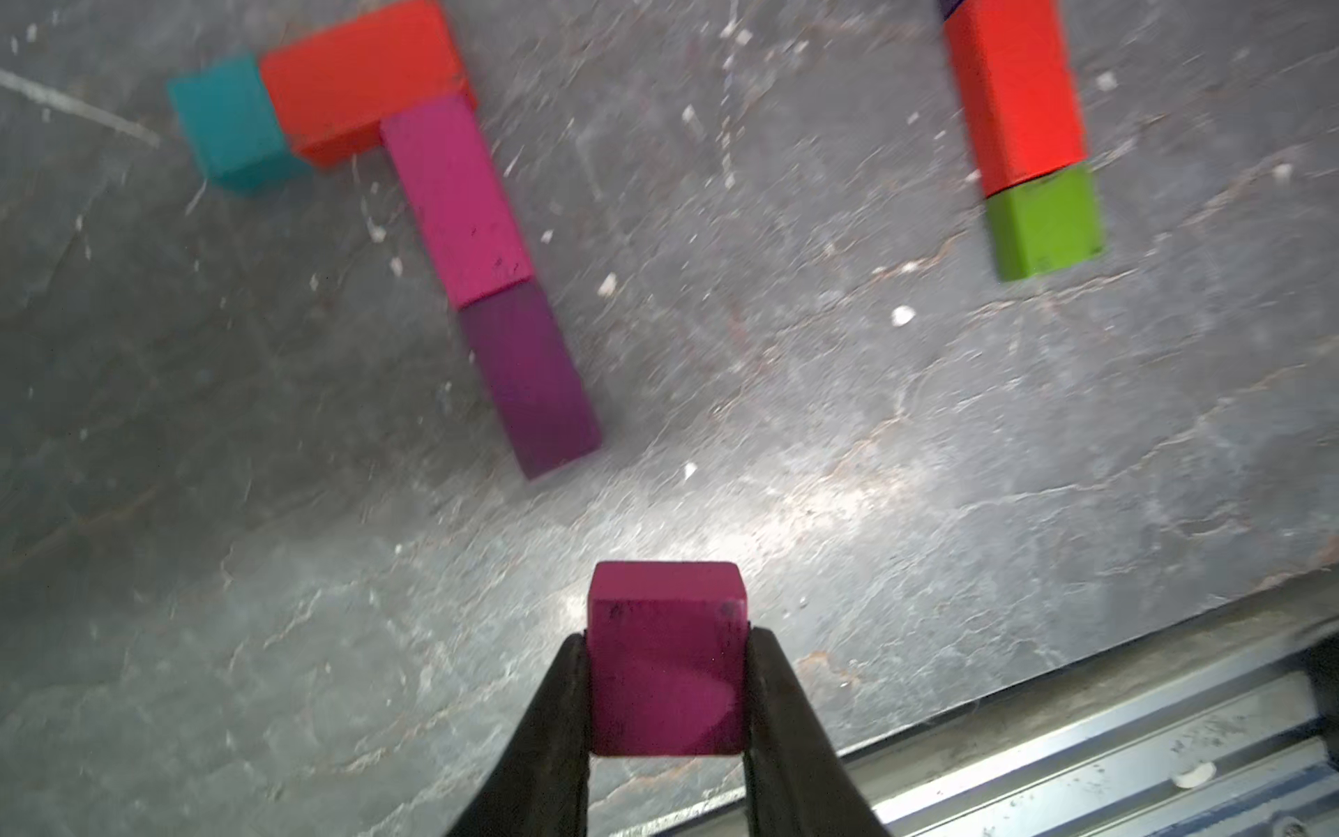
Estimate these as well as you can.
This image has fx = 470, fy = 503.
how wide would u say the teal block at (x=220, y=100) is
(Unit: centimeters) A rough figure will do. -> 3 centimeters
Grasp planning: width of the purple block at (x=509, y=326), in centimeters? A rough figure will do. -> 3 centimeters
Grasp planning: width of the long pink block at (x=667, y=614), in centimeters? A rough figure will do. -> 3 centimeters
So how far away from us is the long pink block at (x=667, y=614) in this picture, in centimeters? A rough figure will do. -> 8 centimeters
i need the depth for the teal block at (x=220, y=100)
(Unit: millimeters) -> 151 millimeters
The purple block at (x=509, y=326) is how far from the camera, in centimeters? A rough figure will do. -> 16 centimeters
